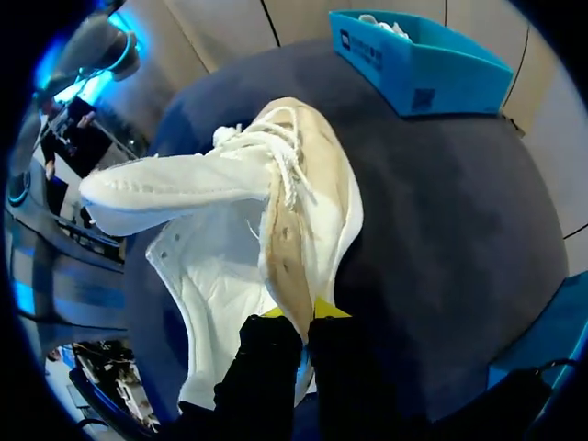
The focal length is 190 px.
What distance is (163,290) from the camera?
0.251m

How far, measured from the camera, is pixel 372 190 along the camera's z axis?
0.232 meters

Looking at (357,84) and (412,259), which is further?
(357,84)

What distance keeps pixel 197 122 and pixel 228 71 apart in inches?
12.31

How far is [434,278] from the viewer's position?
0.182m

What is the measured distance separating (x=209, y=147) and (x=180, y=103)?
431 mm

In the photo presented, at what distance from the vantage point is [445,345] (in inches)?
5.93

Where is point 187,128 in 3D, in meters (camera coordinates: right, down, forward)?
(-0.314, -0.260, 0.393)

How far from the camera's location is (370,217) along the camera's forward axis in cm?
22.2

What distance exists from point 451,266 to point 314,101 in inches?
13.83

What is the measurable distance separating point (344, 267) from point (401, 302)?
0.078 meters

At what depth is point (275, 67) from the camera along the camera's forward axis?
16.08 inches

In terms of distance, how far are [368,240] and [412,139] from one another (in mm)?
179

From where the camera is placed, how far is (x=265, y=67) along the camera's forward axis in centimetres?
42.3

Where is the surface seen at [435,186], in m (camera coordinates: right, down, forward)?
(0.174, -0.053, 0.215)

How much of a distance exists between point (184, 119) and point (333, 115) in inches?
17.52

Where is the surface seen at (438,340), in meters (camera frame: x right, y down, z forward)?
(0.153, 0.132, 0.156)

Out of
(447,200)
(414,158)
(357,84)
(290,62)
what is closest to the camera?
(447,200)

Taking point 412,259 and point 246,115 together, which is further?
point 246,115

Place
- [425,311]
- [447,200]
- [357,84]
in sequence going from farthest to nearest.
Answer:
[357,84] → [447,200] → [425,311]

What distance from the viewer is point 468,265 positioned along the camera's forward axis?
174 mm

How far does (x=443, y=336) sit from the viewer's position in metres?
0.156

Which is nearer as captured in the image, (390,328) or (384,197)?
(390,328)
